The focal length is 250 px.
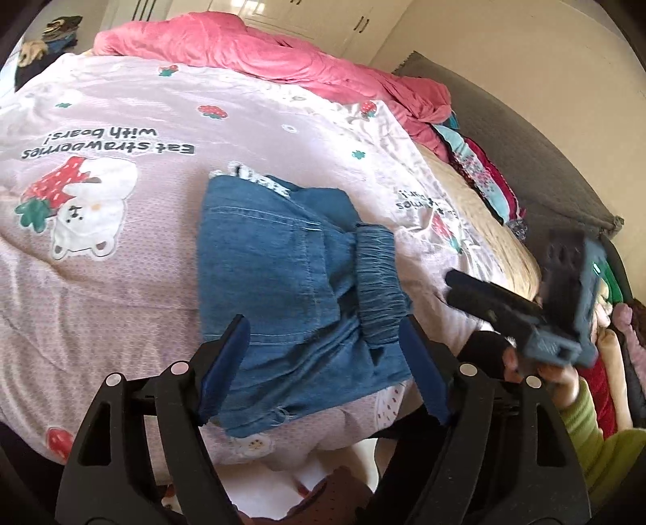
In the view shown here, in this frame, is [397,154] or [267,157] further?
[397,154]

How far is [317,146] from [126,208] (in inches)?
13.45

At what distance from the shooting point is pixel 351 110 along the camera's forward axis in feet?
2.11

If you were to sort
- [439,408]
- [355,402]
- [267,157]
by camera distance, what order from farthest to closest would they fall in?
1. [267,157]
2. [355,402]
3. [439,408]

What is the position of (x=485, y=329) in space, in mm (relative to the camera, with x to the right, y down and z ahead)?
(271, 119, 336)

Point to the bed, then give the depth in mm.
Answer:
[121, 250], 145 mm

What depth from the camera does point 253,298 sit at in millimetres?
147

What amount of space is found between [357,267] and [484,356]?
0.796 ft

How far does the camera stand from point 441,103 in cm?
101.5

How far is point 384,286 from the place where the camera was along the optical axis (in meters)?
0.17

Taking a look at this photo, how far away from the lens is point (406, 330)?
0.10 m

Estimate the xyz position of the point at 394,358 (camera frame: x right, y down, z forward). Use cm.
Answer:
(6.3, 8.8, 19.8)

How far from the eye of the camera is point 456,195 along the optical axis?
727 mm

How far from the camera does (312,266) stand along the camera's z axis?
0.564 ft

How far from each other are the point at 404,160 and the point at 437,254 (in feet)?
1.13

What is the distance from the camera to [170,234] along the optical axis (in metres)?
0.18

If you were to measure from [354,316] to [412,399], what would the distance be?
15.3 centimetres

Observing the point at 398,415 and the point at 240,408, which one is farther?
the point at 398,415
